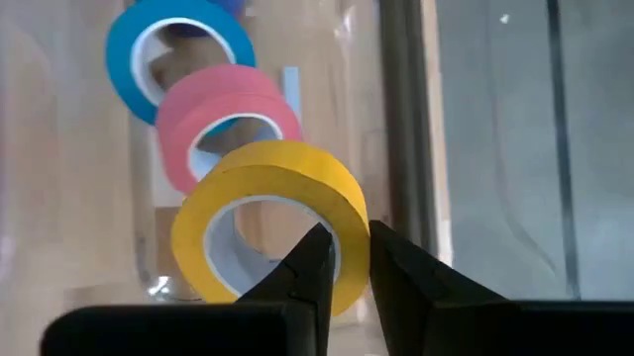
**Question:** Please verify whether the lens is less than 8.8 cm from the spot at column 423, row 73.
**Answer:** nope

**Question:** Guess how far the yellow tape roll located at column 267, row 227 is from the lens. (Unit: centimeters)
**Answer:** 18.6 cm

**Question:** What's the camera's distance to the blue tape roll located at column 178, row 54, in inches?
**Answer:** 7.0 in

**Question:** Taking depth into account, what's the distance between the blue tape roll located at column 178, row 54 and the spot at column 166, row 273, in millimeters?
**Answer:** 119 mm

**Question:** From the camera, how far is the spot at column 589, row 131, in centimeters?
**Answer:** 29.3 cm

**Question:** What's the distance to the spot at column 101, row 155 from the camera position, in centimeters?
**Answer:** 16.5 cm

